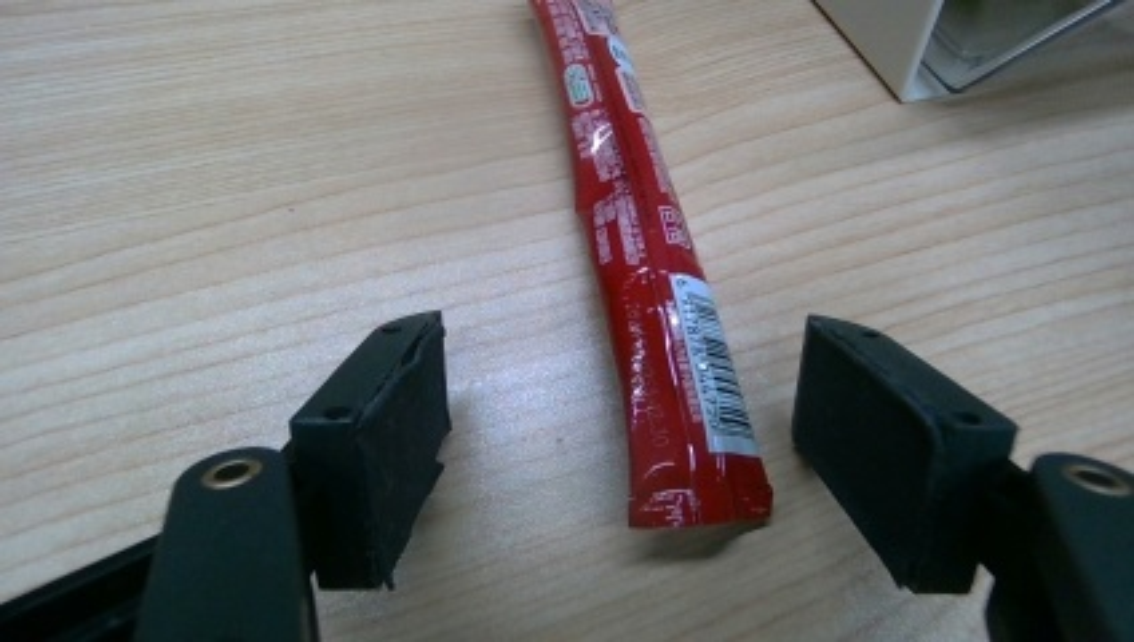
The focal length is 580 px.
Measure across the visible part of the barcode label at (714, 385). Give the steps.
True size ≈ 3.4 cm
Edges: (682, 276), (735, 453)
Size in pixels = √((735 − 682)² + (453 − 276)²) = 185 px
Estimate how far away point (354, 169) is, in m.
0.139
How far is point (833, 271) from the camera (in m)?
0.127
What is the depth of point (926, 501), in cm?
6.5
